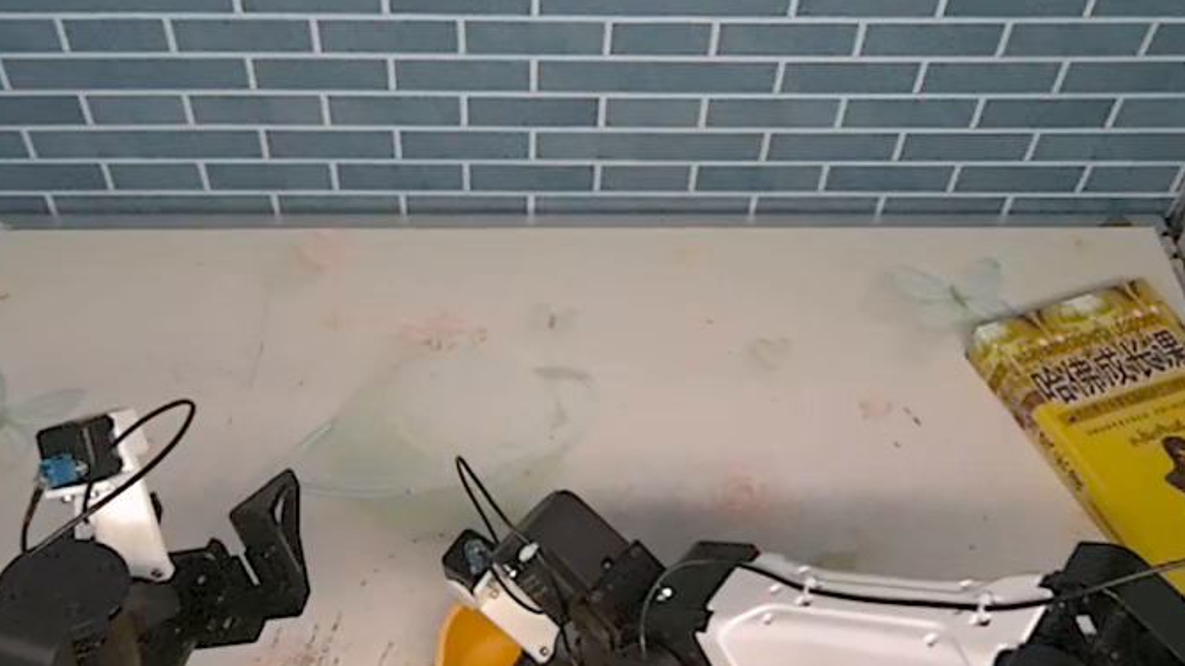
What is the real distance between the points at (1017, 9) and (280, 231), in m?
0.698
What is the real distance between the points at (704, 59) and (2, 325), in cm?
66.6
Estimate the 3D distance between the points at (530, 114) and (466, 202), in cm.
12.8
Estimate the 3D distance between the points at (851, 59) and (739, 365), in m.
0.284
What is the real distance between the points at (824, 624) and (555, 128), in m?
0.674
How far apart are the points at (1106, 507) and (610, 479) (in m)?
0.388
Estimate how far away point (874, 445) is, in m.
1.085
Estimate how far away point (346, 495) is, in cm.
104.9
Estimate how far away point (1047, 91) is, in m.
1.163
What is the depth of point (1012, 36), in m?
1.115
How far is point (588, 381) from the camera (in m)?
1.117
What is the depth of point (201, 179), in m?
1.242
